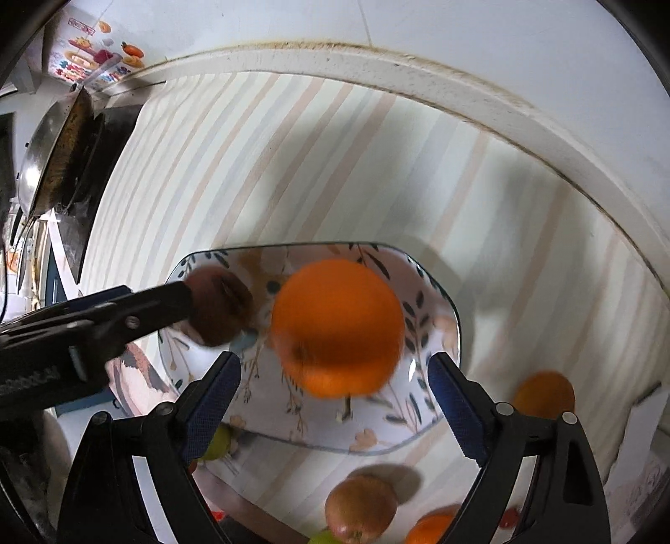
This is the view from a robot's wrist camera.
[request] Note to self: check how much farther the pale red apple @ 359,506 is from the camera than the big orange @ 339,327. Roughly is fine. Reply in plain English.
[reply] 1 inch more distance.
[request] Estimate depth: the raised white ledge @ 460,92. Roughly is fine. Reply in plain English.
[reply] Roughly 6 inches from the viewpoint.
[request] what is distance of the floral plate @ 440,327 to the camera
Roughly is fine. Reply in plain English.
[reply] 6 inches, roughly.
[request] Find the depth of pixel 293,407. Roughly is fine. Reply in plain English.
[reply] Maybe 8 inches.
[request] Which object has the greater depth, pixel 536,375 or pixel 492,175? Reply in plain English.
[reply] It's pixel 492,175.
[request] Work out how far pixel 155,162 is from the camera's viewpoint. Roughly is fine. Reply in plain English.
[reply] I'd say 11 inches.
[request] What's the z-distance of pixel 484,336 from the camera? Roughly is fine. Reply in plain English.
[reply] Roughly 7 inches.
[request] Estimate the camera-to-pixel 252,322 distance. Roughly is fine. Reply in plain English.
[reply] About 8 inches.
